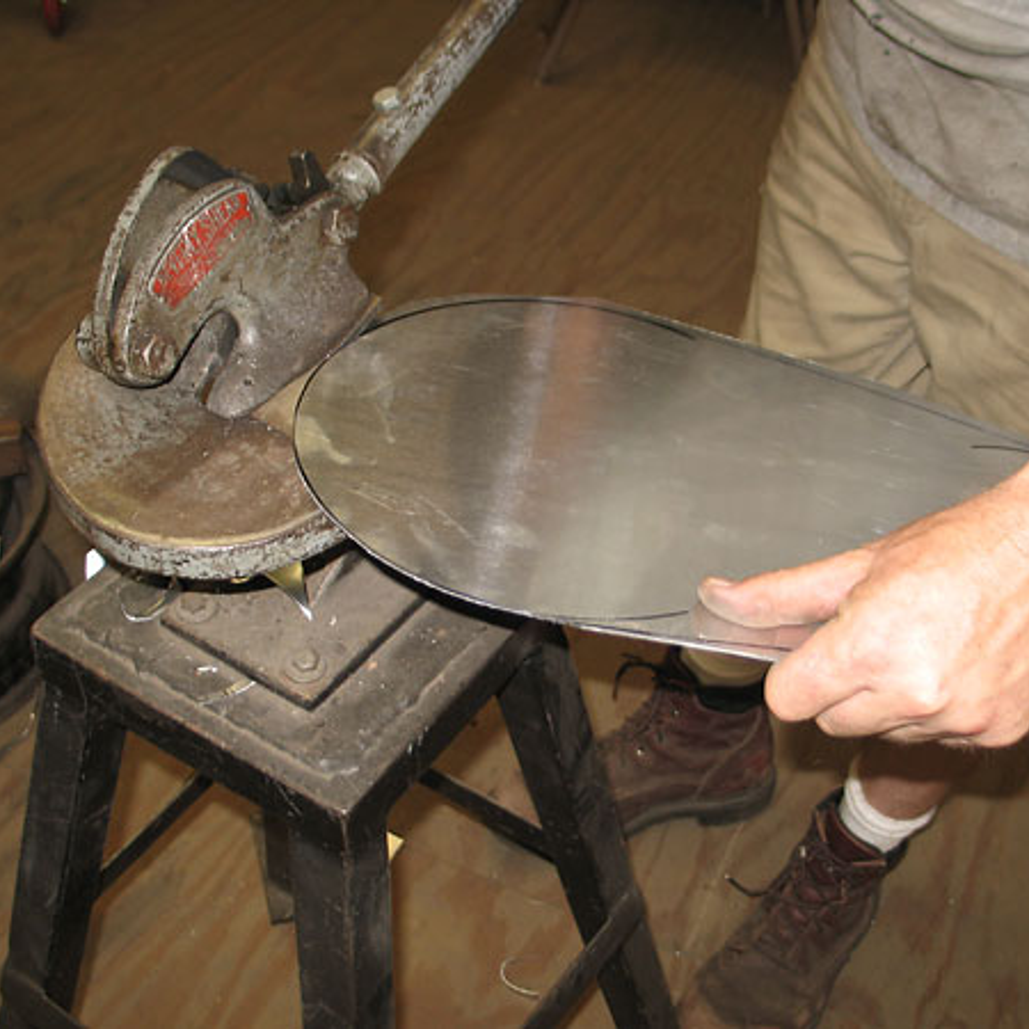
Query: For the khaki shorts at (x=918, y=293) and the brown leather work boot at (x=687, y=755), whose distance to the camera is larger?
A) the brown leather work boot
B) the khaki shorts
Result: A
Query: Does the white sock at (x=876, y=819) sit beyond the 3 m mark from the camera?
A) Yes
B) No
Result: B
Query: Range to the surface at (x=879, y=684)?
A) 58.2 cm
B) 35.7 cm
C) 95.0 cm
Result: C
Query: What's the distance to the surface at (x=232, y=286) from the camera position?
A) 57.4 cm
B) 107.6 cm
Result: B
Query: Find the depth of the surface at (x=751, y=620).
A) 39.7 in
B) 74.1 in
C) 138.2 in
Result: A
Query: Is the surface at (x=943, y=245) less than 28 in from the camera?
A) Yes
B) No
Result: B
